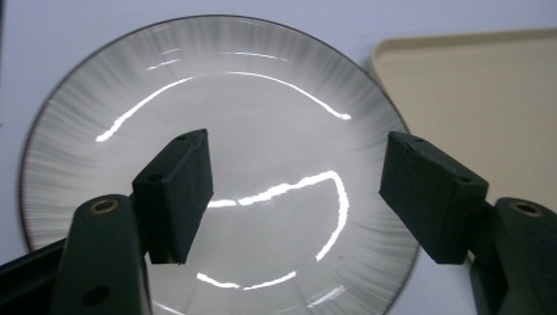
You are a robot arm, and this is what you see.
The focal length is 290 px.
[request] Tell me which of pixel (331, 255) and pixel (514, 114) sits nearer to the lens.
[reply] pixel (331, 255)
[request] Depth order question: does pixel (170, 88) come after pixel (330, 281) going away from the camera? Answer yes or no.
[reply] yes
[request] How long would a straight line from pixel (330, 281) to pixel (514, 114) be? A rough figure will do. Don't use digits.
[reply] twenty-two centimetres
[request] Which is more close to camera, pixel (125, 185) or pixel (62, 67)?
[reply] pixel (125, 185)
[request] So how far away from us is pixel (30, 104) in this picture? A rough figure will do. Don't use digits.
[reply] sixteen centimetres
